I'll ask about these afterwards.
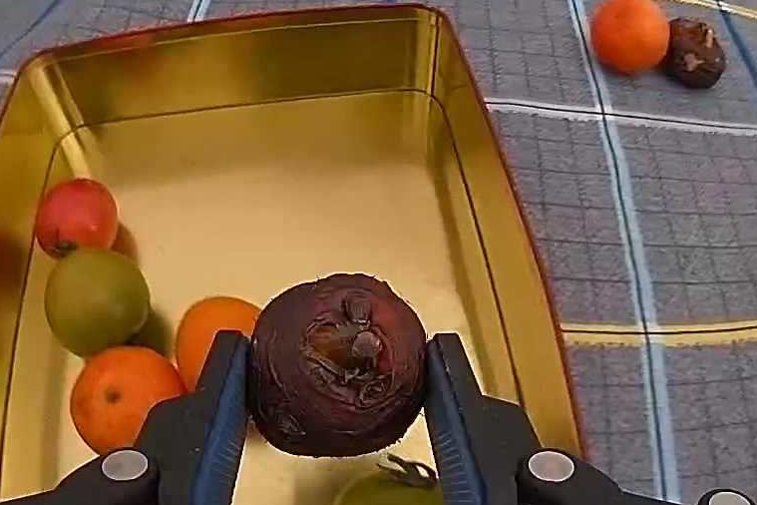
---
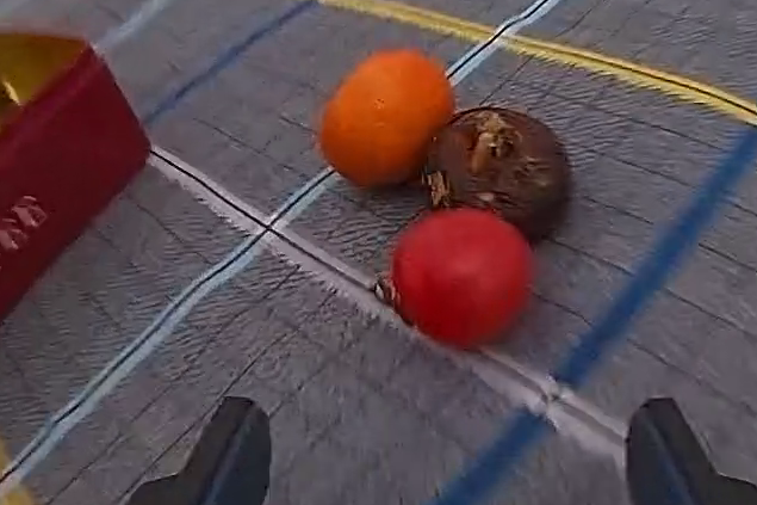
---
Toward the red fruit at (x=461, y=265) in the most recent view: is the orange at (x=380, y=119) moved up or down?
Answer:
down
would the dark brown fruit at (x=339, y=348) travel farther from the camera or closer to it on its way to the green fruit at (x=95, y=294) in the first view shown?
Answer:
farther
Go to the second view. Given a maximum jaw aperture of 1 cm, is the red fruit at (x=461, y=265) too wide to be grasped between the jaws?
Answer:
yes
